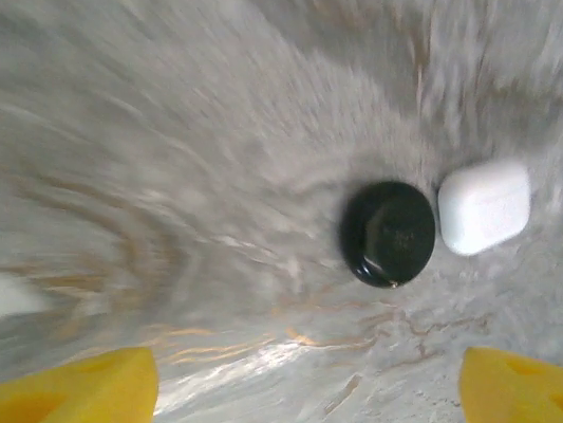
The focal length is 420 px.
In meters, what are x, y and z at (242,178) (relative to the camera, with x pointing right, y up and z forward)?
(-0.015, 0.013, 0.166)

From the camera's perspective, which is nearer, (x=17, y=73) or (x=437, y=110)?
(x=17, y=73)

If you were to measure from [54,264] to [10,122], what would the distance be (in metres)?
0.047

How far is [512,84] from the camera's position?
23.6 cm

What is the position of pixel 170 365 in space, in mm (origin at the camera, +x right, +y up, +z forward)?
(-43, -59, 160)

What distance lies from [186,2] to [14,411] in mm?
134

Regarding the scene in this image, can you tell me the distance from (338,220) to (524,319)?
16.7 centimetres

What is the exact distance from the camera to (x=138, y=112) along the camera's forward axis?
0.146 metres

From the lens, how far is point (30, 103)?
0.131m

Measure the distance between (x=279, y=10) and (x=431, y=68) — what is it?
0.087 metres

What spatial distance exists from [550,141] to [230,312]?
0.753ft

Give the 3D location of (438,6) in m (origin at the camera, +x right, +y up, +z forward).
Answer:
(0.079, 0.102, 0.204)

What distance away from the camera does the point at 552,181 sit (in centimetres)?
26.4

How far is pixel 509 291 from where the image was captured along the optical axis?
0.833ft

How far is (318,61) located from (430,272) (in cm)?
12.4

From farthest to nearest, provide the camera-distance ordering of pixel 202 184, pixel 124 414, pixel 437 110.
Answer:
pixel 437 110, pixel 202 184, pixel 124 414

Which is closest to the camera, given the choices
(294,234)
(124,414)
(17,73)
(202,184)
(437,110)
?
(124,414)

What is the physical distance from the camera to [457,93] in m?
0.216

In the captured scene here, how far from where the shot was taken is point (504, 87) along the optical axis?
0.233 meters

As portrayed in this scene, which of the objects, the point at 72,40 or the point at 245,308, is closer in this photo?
the point at 72,40

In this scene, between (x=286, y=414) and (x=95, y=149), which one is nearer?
(x=95, y=149)

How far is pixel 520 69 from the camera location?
237 millimetres

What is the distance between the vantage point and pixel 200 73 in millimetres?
154
